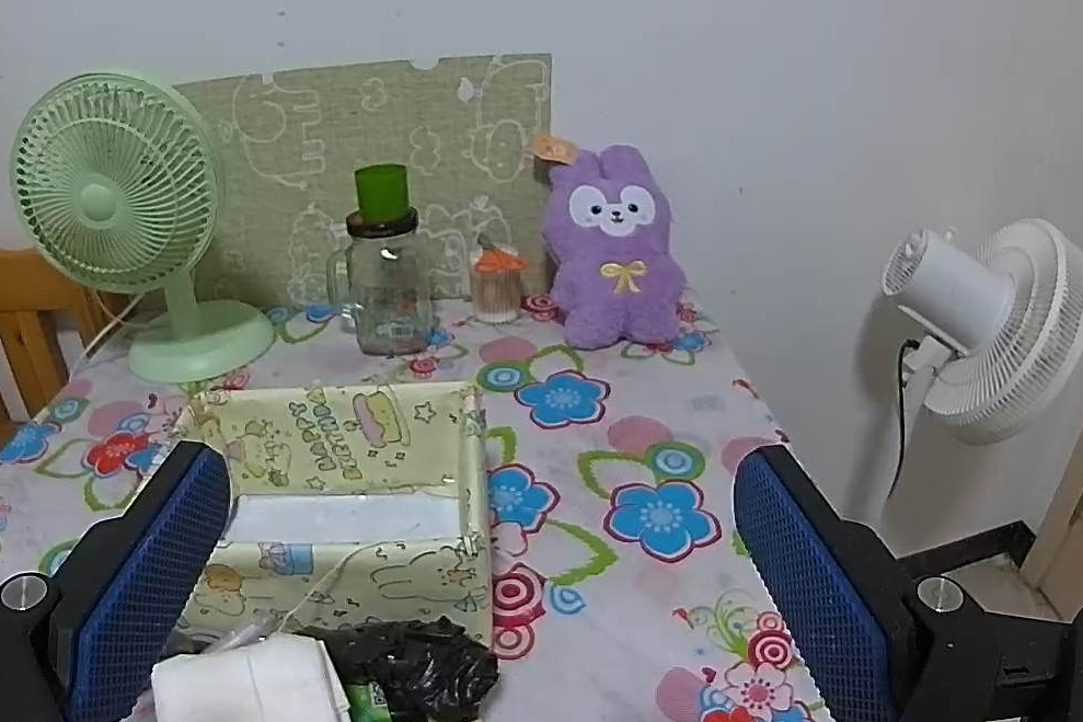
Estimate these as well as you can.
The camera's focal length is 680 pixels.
<question>To swap the places of the purple plush at column 615, row 288 and the green desk fan at column 116, row 180, which way in the image must the green desk fan at column 116, row 180 move, right or left?</question>
<answer>right</answer>
<question>If the arm must stay on the far side of the green desk fan at column 116, row 180 from the purple plush at column 615, row 288, which side of the green desk fan at column 116, row 180 should it be on, right or left?</question>
<answer>left</answer>
<question>Where should a robot be, left or right of the white floor fan at column 1005, row 312, to push it away from the side edge of the picture it's nearest?</question>
<answer>right</answer>
